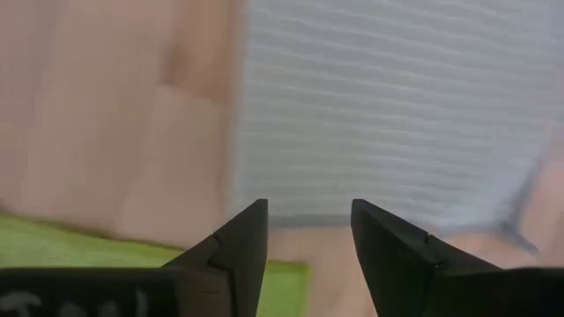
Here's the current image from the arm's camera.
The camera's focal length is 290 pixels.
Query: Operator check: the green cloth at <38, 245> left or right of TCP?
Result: left
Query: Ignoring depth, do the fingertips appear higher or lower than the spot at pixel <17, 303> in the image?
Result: higher
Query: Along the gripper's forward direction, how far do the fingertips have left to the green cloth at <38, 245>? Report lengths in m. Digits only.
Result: 0.012
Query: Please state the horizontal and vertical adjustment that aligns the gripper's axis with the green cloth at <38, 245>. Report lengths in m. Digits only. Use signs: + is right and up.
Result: -0.123, -0.027
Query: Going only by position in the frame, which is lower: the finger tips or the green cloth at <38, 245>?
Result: the green cloth at <38, 245>
